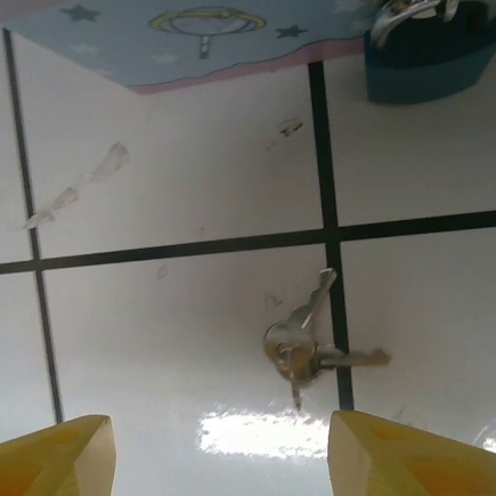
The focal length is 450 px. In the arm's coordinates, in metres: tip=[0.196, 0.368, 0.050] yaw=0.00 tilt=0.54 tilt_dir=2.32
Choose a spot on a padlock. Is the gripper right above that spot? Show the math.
Padlock: pixel (428, 59)
Going straight down, the gripper lands at: (271, 378)
Offset right in the picture ≈ 0.039 m
Offset up in the picture ≈ 0.074 m
Picture right, in the arm's axes = (cos(yaw), sin(yaw)) = (cos(0.00), sin(0.00)) = (1.000, 0.000)
Picture up, in the arm's axes = (-sin(yaw), cos(yaw)) = (0.000, 1.000)
Move = offset right * picture right + offset up * picture up = 0.039 * (1.000, 0.000) + 0.074 * (0.000, 1.000) = (0.039, 0.074) m
Goal = tip + move = (0.196, 0.368) + (0.039, 0.074) = (0.235, 0.442) m
Length of the move = sqrt(0.039^2 + 0.074^2) = 0.084 m
Lined up (within 0.02 m)? 0.084 >= 0.02, so no
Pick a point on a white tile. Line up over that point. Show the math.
White tile: pixel (490, 146)
Going straight down, the gripper lands at: (271, 378)
Offset right in the picture ≈ 0.054 m
Offset up in the picture ≈ 0.061 m
Picture right, in the arm's axes = (cos(yaw), sin(yaw)) = (cos(0.00), sin(0.00)) = (1.000, 0.000)
Picture up, in the arm's axes = (-sin(yaw), cos(yaw)) = (0.000, 1.000)
Move = offset right * picture right + offset up * picture up = 0.054 * (1.000, 0.000) + 0.061 * (0.000, 1.000) = (0.054, 0.061) m
Goal = tip + move = (0.196, 0.368) + (0.054, 0.061) = (0.250, 0.429) m
Length of the move = sqrt(0.054^2 + 0.061^2) = 0.081 m
Lined up before moving (within 0.02 m)? 0.081 >= 0.02, so no
